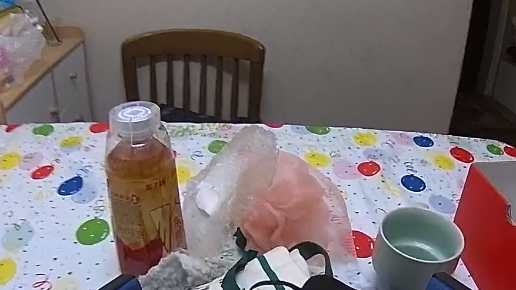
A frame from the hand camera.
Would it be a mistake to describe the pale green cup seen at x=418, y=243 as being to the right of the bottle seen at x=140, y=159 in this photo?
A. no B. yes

A.

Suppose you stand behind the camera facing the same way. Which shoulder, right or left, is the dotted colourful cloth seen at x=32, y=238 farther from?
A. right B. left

A.

